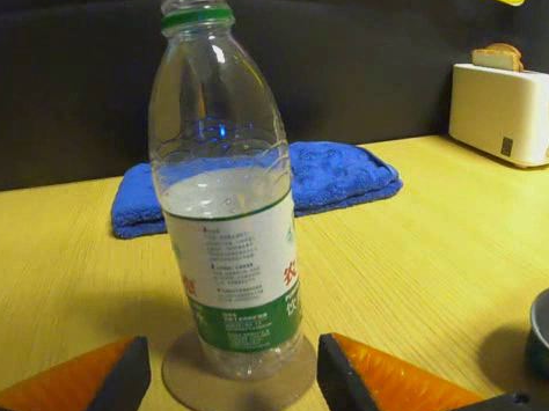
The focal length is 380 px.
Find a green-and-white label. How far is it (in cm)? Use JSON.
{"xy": [239, 268], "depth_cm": 15.0}
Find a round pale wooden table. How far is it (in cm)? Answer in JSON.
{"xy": [455, 258], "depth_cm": 29.5}
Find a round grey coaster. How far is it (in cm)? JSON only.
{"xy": [236, 391], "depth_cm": 17.8}
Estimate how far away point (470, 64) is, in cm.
57.5
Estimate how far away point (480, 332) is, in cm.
20.5
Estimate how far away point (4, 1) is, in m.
0.32
